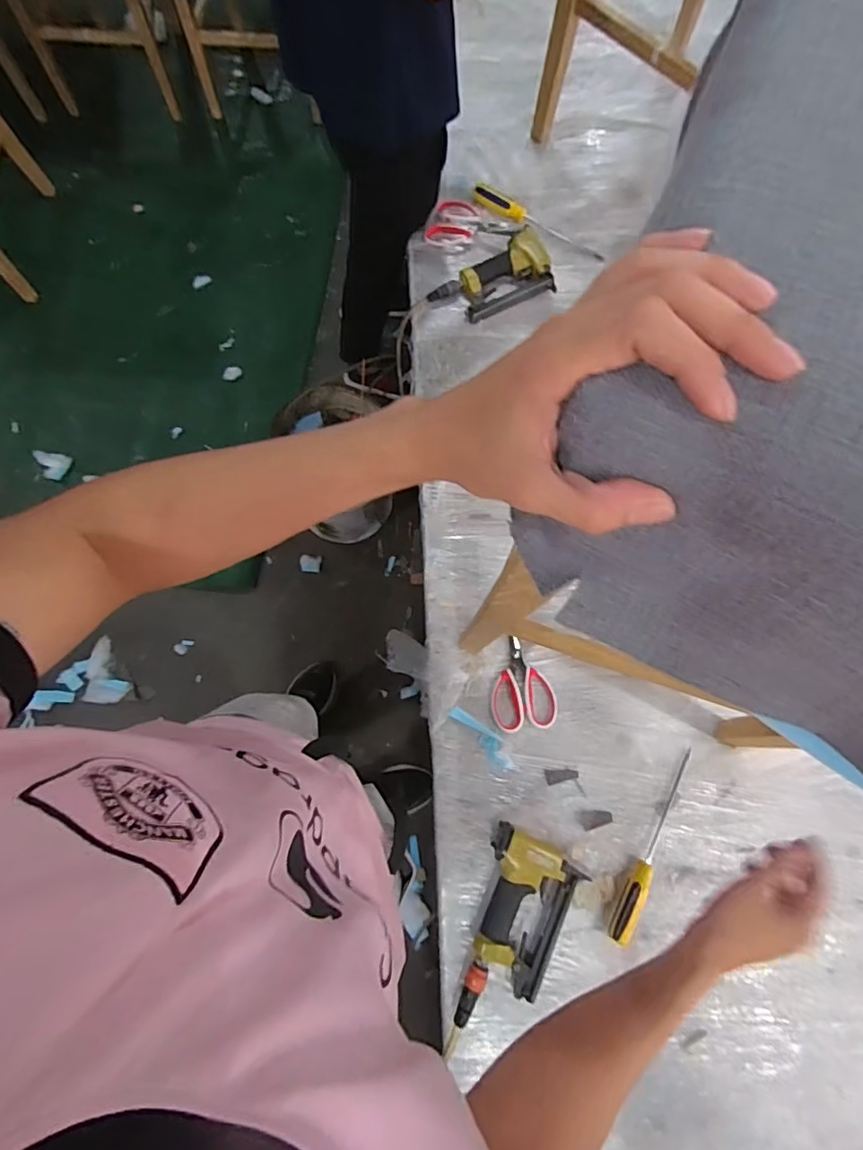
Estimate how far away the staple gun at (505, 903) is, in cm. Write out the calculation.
Edge pixels: (507, 822), (462, 1030)
Physical size parallel to the image plane ≈ 29.2 cm
Apparent size = √((507 − 462)² + (1030 − 822)²) = 213 px
Focal length ≈ 540 px
Depth = focal length × physical size ÷ apparent size = 540 × 29.2 ÷ 213 = 74.0 cm
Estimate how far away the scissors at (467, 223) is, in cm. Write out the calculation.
Edge pixels: (437, 206), (517, 232)
Physical size parallel to the image plane ≈ 16.6 cm
Apparent size = √((517 − 437)² + (232 − 206)²) = 84 px
Depth = focal length × physical size ÷ apparent size = 540 × 16.6 ÷ 84 = 106.7 cm
